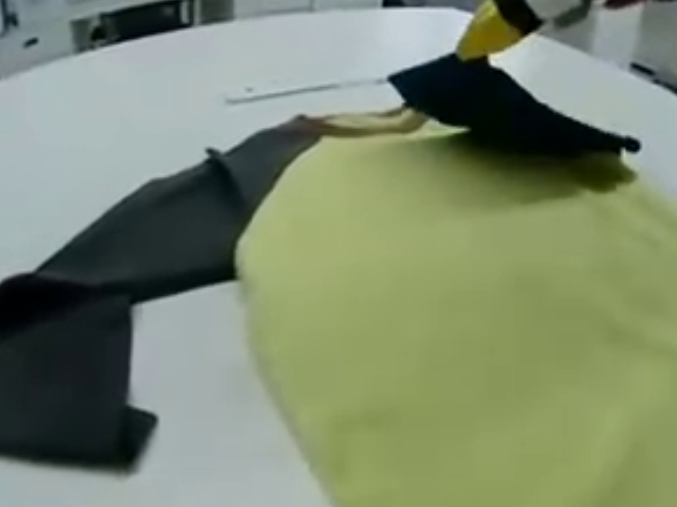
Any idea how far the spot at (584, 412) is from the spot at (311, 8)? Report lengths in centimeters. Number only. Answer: 248.1
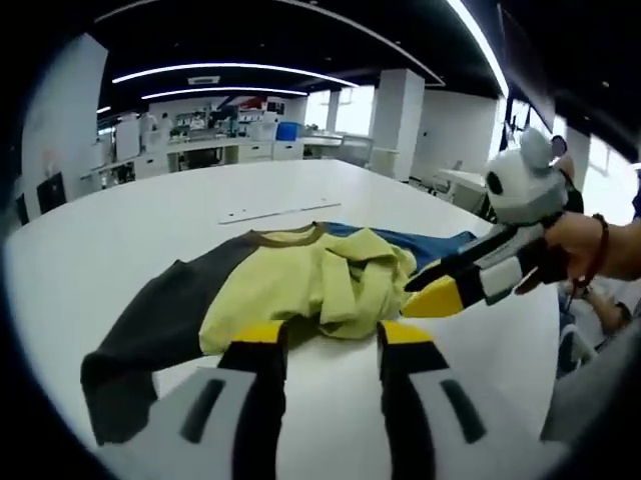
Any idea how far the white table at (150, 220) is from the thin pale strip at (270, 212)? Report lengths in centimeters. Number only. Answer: 28.5
